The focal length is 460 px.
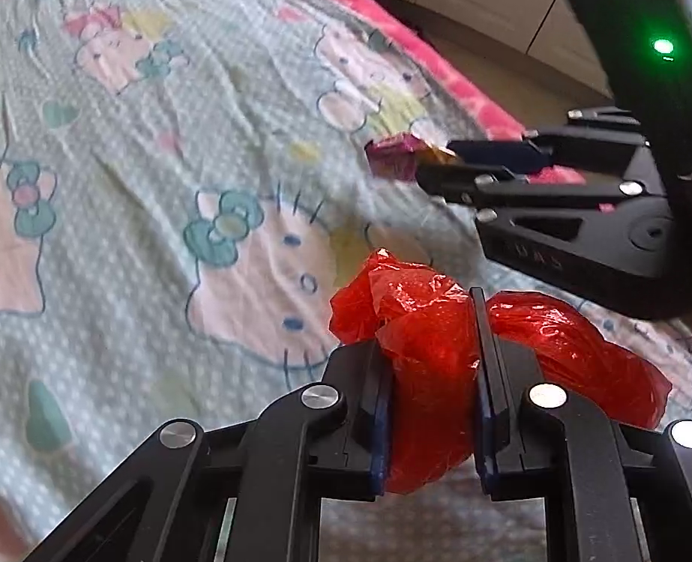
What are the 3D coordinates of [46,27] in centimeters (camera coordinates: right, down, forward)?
(-23.8, -17.1, 25.6)

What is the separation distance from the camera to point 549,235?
144 mm

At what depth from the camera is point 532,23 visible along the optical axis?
47.59 inches

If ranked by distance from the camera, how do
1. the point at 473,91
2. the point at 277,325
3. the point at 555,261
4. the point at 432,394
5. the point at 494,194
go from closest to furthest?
the point at 432,394 < the point at 555,261 < the point at 494,194 < the point at 277,325 < the point at 473,91

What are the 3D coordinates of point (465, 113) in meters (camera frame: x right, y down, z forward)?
(0.079, -0.113, 0.290)

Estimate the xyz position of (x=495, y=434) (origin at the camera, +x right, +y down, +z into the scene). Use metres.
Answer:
(0.024, 0.027, 0.073)

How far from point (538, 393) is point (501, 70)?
61.75 inches

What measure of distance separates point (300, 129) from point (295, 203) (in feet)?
0.173

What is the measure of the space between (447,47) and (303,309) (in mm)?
1451

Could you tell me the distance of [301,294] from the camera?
209 millimetres

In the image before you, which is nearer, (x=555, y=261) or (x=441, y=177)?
(x=555, y=261)

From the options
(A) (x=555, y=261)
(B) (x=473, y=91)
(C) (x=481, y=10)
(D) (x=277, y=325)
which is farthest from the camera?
(C) (x=481, y=10)

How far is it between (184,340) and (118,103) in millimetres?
152

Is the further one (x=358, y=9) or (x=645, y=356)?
(x=358, y=9)

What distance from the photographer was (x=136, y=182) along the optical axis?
0.217m

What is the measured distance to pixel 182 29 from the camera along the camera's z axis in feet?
0.929

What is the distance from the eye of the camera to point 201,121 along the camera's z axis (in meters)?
0.246

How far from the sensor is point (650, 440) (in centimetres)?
6.6

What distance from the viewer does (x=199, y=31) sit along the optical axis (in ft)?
0.940

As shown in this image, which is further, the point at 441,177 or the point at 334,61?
the point at 334,61

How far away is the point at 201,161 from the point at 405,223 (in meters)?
0.114

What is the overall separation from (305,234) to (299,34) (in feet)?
0.561

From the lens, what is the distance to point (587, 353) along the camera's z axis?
0.109 metres
